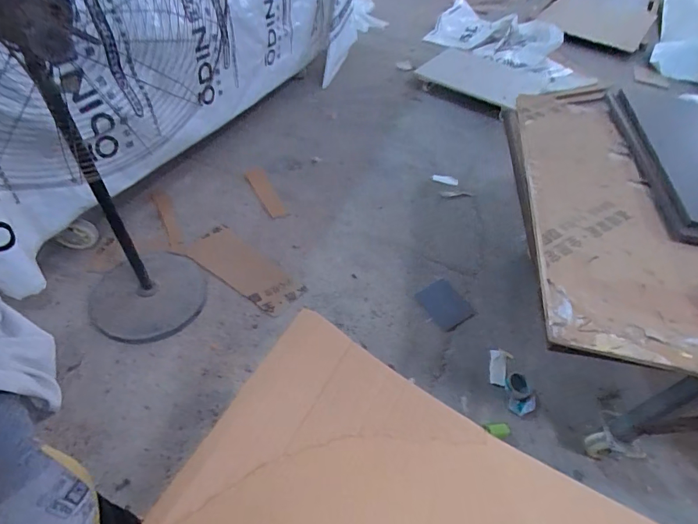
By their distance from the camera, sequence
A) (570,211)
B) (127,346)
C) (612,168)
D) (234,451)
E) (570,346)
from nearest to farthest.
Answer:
(234,451) → (570,346) → (570,211) → (612,168) → (127,346)

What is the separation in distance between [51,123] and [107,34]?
423 millimetres

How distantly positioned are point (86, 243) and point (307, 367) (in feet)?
4.274

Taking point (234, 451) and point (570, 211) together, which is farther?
point (570, 211)

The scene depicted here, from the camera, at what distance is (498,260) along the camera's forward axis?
168.5cm

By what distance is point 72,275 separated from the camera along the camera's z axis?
1.358 meters

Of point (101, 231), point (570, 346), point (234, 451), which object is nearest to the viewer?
point (234, 451)

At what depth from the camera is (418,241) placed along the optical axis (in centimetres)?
167.5

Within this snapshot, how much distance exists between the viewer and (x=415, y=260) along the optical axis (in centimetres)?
160.3

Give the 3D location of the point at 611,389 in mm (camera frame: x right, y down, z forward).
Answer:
(866, 422, 1290)

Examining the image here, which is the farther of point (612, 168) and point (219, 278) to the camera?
point (219, 278)

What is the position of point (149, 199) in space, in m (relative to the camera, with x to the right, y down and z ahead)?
(-0.796, -0.250, 1.559)

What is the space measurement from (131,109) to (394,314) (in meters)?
1.150

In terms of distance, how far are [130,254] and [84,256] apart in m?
0.341

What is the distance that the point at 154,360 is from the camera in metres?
1.258

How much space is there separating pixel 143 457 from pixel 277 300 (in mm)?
620

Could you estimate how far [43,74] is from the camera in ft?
2.513

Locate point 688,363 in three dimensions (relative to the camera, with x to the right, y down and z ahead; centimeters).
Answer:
(63.7, 19.0, 73.2)

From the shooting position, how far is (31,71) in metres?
0.756

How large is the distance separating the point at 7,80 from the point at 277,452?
928mm

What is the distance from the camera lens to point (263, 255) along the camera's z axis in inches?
61.08

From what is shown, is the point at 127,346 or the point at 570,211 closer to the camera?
the point at 570,211

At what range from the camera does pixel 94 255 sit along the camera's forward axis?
1419 mm
